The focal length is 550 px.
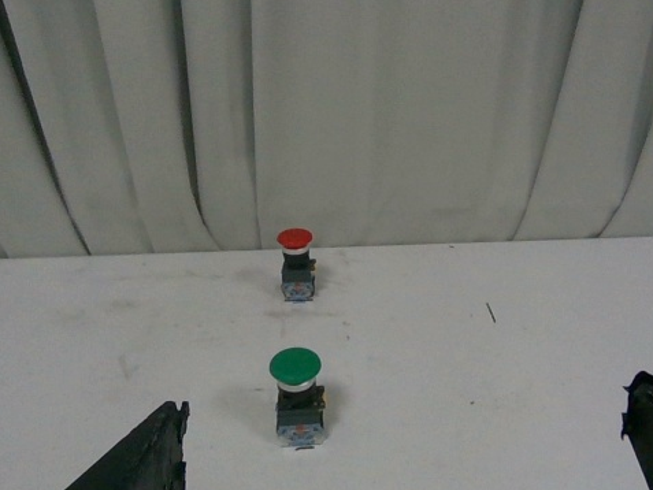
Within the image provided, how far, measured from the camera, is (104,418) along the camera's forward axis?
0.463m

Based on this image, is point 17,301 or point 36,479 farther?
point 17,301

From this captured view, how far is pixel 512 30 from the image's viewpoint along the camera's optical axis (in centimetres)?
57.8

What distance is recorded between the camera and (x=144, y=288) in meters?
0.653

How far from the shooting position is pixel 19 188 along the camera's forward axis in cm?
66.8

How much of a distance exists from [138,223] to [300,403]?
0.398m

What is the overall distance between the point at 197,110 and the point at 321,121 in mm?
135

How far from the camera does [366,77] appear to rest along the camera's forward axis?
0.596 metres

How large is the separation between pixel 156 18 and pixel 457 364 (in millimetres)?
453

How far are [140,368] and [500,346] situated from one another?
35.0 cm

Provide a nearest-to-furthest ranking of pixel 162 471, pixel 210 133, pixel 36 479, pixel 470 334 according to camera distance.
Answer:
pixel 162 471 < pixel 36 479 < pixel 470 334 < pixel 210 133

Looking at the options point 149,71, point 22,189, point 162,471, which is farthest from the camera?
point 22,189

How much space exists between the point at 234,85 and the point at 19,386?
37.0 cm

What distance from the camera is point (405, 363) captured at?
51.0cm

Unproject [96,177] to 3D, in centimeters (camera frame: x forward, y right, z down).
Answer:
(66.1, -27.4, -8.0)

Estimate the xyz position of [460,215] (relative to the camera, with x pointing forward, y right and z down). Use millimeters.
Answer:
(693, 171, -37)

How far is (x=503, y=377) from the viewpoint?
48.7 cm

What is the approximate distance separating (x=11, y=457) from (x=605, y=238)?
713 millimetres

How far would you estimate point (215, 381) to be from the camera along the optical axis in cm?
49.9

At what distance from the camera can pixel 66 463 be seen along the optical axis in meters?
0.420

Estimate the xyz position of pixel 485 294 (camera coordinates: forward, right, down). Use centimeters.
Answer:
(60.9, 18.0, 5.7)

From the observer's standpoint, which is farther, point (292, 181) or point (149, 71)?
point (292, 181)

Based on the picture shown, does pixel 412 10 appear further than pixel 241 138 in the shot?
No
